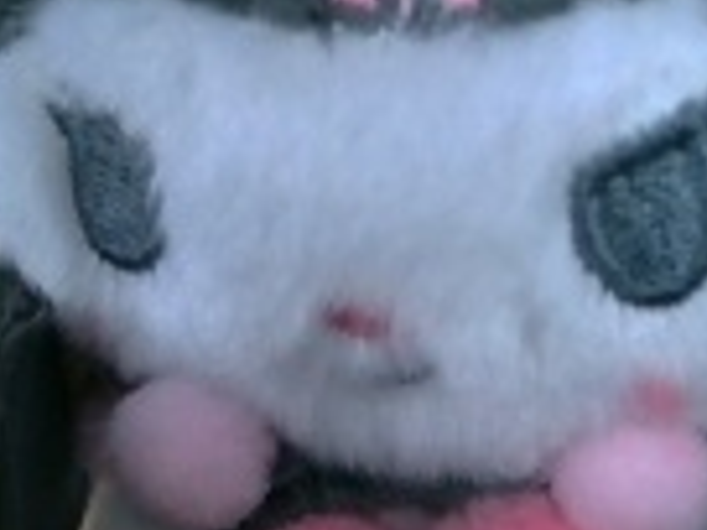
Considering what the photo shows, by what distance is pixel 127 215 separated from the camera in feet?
0.243

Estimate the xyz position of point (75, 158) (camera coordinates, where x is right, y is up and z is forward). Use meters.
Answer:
(-0.018, 0.007, 0.074)

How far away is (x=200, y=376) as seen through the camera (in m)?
0.078

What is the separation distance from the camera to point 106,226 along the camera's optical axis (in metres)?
0.075

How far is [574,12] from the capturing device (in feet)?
0.219

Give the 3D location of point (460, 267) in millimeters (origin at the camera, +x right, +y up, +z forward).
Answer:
(7, 0, 72)

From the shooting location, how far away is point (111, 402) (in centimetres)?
8.3

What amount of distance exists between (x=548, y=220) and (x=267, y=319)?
0.063 ft

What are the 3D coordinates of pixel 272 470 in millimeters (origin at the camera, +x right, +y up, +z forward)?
(-6, -14, 81)

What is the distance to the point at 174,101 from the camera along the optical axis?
0.231ft

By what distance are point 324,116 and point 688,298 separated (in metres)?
0.026

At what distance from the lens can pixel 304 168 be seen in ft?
0.230

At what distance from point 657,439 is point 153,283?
0.035m

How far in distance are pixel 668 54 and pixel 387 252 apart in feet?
0.068

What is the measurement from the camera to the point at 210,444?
0.078 m

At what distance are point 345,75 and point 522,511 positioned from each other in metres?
0.033

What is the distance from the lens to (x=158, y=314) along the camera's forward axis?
0.077 metres
